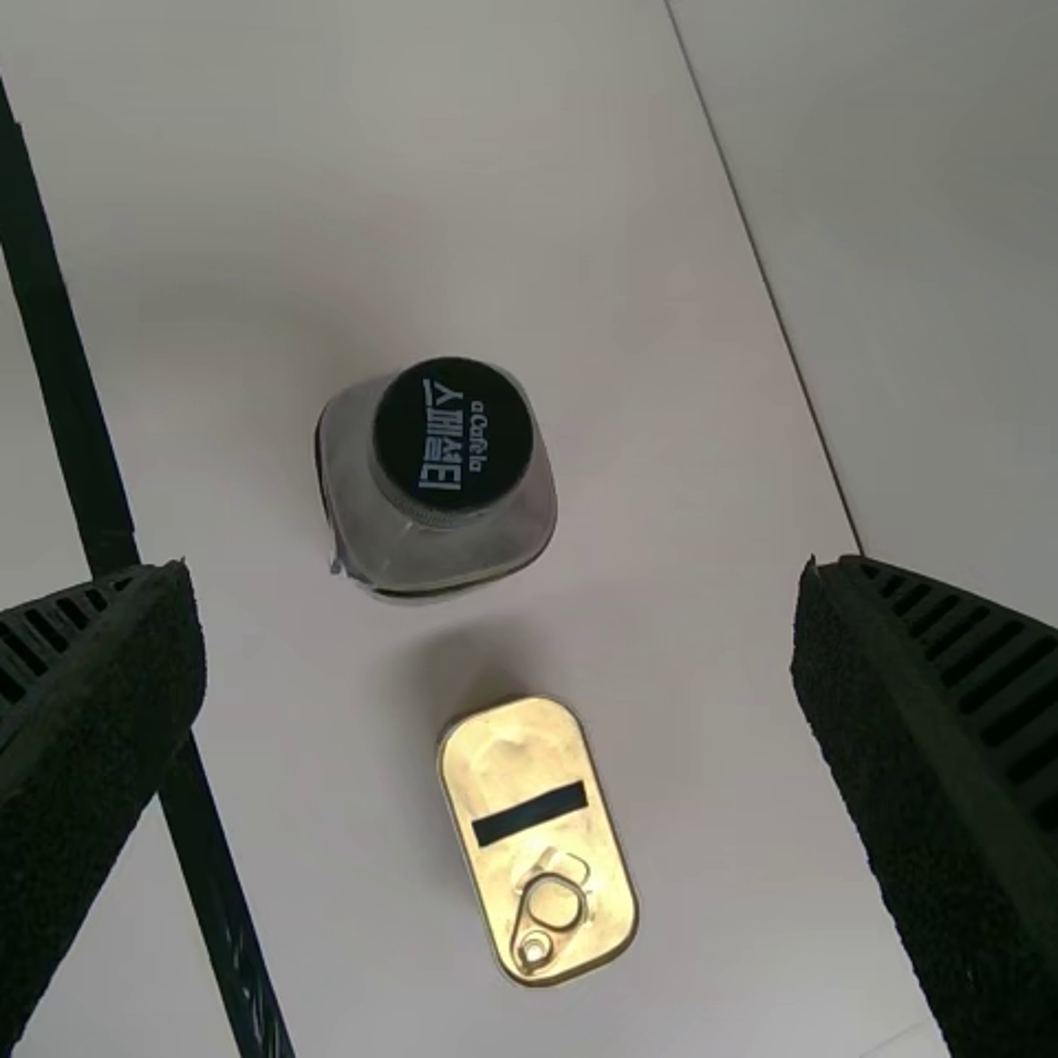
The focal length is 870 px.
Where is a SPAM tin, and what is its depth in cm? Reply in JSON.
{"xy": [536, 840], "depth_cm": 31.5}
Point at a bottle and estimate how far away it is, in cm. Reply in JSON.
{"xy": [455, 452], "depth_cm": 20.7}
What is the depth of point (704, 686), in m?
0.38
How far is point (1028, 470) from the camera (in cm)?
31.0
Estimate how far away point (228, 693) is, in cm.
34.1
